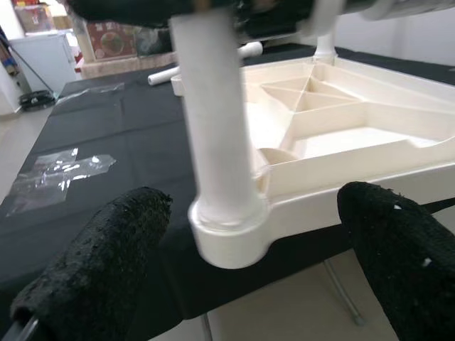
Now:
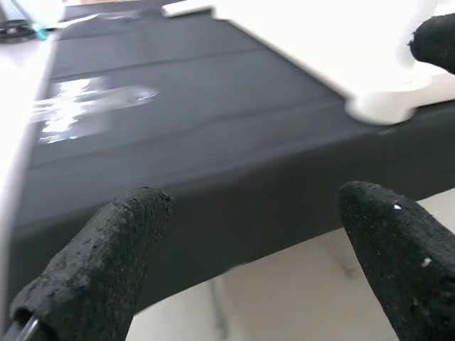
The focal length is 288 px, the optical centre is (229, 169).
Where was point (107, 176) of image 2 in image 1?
[55, 244]
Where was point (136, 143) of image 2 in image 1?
[88, 211]
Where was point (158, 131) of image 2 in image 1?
[111, 197]
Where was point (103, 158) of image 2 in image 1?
[56, 226]
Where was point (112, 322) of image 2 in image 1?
on the gripper
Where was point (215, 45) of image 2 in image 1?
[182, 111]
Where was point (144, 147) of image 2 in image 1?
[95, 214]
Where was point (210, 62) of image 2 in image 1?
[174, 127]
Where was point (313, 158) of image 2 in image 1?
hidden
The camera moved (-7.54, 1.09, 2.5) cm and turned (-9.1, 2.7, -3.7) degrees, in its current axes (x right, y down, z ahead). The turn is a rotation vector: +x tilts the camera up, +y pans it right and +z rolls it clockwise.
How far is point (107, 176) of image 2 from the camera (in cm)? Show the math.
Match in image 1: (55, 244)
Lens distortion: small
Without the rotation = (55, 244) rotated by (9.1, -2.7, 3.7) degrees = (38, 187)
Shift in x = 38 − 107 = -69 px
Pixels from centre = 38 − 229 = -191 px
Depth = (focal length × move right − pixels from centre × move ahead) ÷ shift = (288 × (-7.54) − (-191) × 2.5) ÷ (-69) = (-2171.52 − (-477.5)) ÷ (-69) = -1694.02 ÷ (-69) = 24.6 cm
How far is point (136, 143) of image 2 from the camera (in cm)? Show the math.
Match in image 1: (88, 211)
Lens distortion: small
Without the rotation = (88, 211) rotated by (9.1, -2.7, 3.7) degrees = (71, 156)
Shift in x = 71 − 136 = -65 px
Pixels from centre = 71 − 229 = -158 px
Depth = (focal length × move right − pixels from centre × move ahead) ÷ shift = (288 × (-7.54) − (-158) × 2.5) ÷ (-65) = (-2171.52 − (-395)) ÷ (-65) = -1776.52 ÷ (-65) = 27.3 cm
